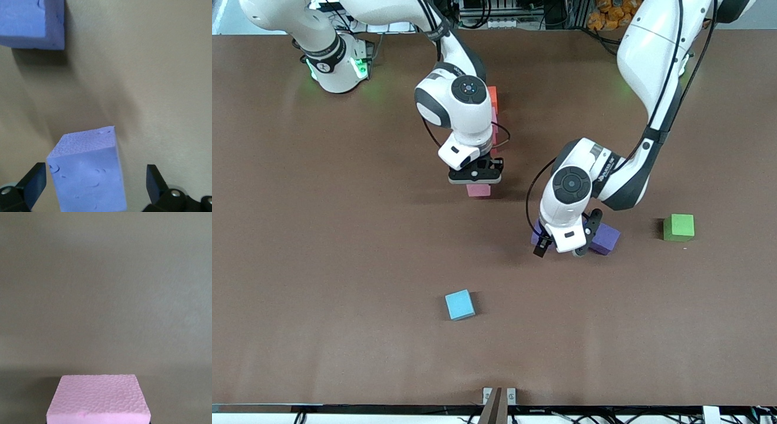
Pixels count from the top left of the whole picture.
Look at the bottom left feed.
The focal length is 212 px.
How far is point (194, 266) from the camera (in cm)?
22.6
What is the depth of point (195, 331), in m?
0.226
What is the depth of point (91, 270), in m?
0.224
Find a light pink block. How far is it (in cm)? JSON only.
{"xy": [97, 410], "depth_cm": 12.3}
